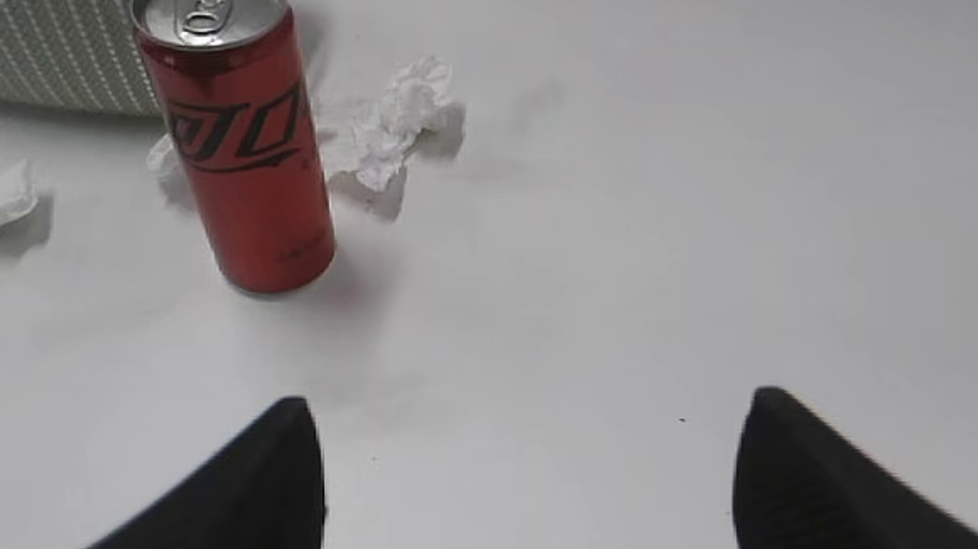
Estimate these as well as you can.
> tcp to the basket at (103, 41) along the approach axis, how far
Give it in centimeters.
32.5 cm.
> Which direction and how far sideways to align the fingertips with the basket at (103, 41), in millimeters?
204 mm to the left.
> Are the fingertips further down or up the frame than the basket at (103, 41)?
Down.
